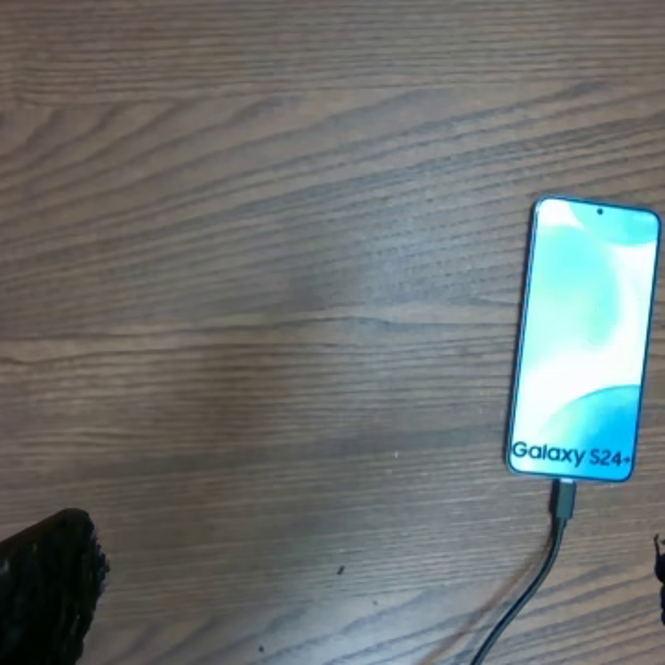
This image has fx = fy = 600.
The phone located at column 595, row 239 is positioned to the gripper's right.
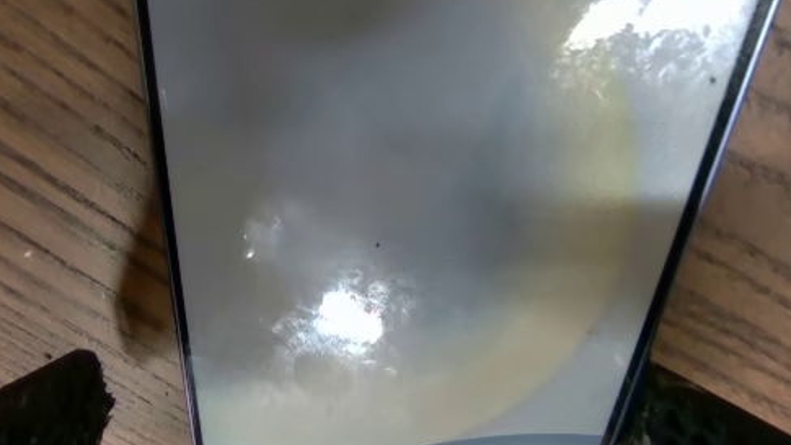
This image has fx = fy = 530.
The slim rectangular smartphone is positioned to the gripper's right.
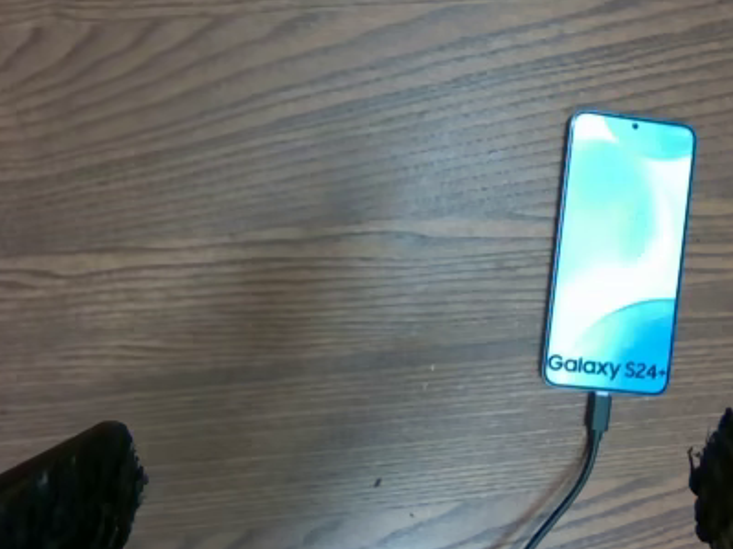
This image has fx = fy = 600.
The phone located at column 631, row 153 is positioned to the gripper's right.
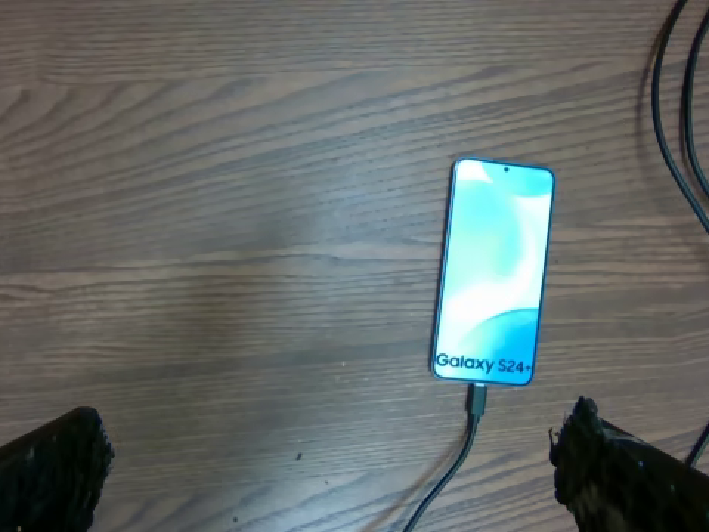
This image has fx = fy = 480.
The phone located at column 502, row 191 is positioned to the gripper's right.
